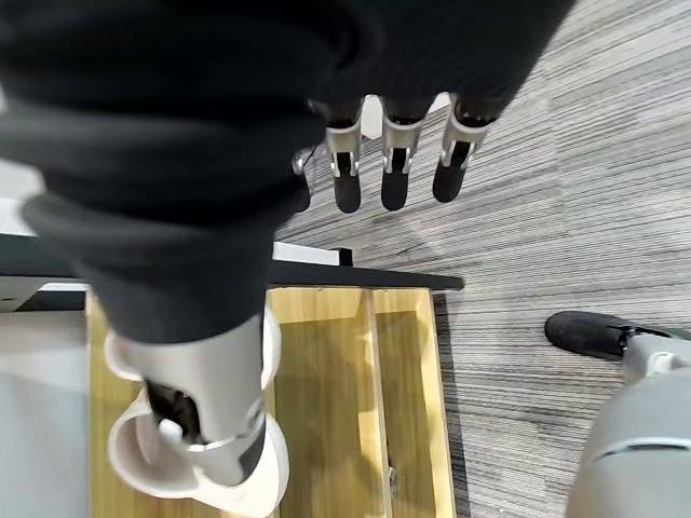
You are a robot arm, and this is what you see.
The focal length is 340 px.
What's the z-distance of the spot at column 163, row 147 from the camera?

4.1 centimeters

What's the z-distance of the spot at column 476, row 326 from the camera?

63.1 centimeters

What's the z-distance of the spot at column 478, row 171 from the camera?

63.7 centimeters

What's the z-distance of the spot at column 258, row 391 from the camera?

7.0 centimeters

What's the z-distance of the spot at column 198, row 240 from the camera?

4.6 centimeters

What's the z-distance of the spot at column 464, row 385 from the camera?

64.4 centimeters

